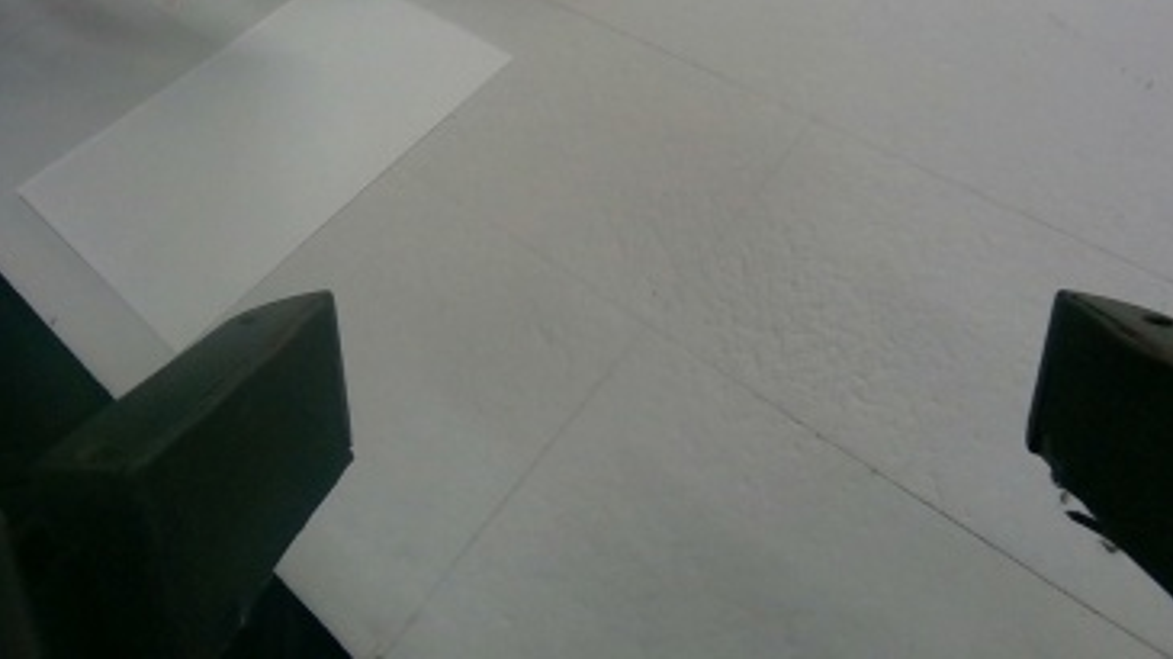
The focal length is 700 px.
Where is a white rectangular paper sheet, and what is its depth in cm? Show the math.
Pixel: (184, 200)
Edge pixels: (98, 271), (404, 1)
Span in the image = √((404 − 98)² + (271 − 1)²) = 408 px
Physical span ≈ 14.7 cm
Distance from the camera = focal length × physical span / span in the image = 700 × 14.7 / 408 = 25.2 cm
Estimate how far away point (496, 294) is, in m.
0.206
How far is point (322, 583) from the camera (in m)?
0.169
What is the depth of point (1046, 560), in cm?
15.6
